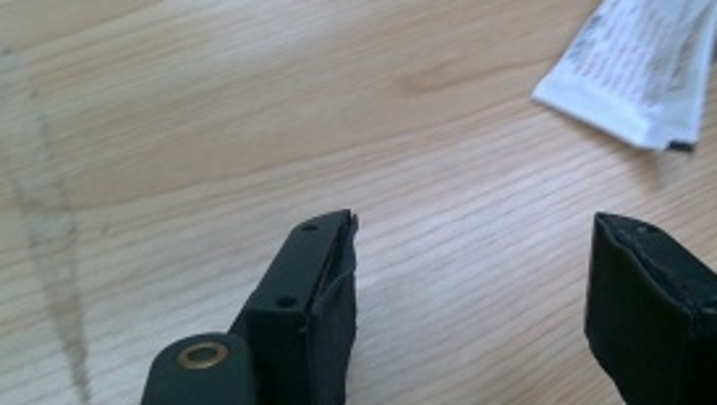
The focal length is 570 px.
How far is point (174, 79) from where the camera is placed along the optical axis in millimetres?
149

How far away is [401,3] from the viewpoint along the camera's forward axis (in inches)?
6.50

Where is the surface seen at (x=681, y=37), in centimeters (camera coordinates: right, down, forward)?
(8.8, -4.5, 14.7)

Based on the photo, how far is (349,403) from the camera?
11.7 cm

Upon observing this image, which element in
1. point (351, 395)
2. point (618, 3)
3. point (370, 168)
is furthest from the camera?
point (618, 3)

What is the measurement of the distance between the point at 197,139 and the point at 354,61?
4.6 cm

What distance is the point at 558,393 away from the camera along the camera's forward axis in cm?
11.9

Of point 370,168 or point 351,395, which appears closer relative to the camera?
point 351,395

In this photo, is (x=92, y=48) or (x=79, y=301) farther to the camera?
(x=92, y=48)

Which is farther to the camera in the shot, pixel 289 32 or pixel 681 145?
pixel 289 32

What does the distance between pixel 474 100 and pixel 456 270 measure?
0.161ft

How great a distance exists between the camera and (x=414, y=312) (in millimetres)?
126

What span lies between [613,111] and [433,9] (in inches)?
2.33

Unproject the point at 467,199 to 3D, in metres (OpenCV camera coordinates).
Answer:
(0.027, -0.001, 0.139)

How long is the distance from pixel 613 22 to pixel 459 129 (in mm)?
60

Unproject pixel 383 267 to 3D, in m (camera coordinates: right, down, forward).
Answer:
(0.006, 0.015, 0.130)

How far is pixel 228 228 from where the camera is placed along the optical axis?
13.2 cm

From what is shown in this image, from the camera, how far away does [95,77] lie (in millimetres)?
148

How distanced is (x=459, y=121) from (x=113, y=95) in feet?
0.280

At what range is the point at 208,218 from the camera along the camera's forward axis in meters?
0.133

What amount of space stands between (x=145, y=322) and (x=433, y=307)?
0.061 metres

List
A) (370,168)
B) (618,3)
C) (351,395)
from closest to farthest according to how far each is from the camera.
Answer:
(351,395), (370,168), (618,3)

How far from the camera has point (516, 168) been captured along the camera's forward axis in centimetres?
14.3
